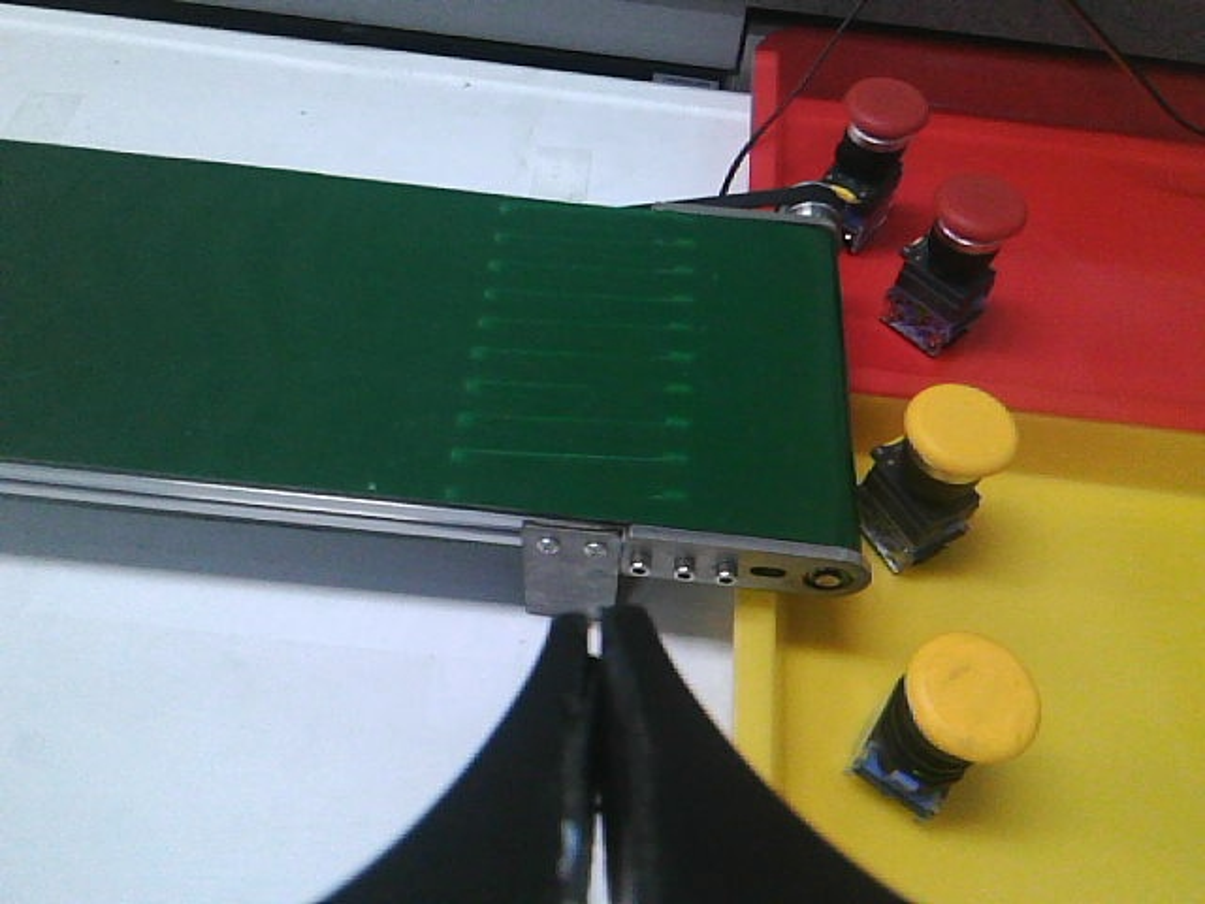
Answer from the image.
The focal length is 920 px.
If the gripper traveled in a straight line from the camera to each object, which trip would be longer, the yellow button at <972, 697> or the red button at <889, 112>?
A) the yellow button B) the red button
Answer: B)
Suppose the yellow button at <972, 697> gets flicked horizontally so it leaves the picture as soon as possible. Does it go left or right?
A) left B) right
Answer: B)
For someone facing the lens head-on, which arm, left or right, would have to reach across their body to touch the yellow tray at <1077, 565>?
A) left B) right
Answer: B)
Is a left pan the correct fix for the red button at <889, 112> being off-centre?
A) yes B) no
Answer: B)
